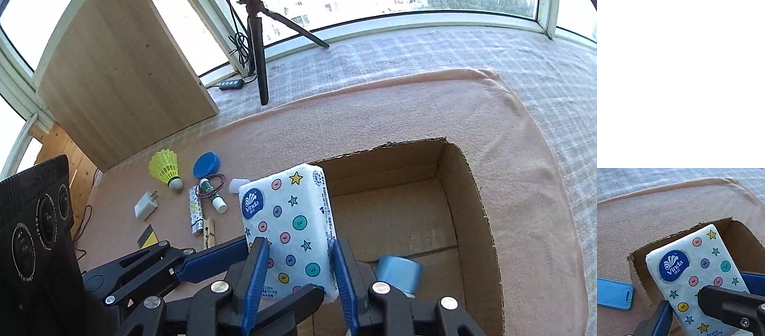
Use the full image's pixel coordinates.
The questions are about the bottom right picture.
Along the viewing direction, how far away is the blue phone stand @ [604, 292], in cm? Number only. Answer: 22.1
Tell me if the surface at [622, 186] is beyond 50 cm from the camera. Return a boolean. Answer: False
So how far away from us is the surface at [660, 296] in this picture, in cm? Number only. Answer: 22.9
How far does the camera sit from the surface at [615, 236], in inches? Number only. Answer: 11.0
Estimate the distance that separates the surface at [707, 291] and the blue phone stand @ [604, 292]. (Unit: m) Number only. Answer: 0.170
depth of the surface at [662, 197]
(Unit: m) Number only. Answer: 0.353
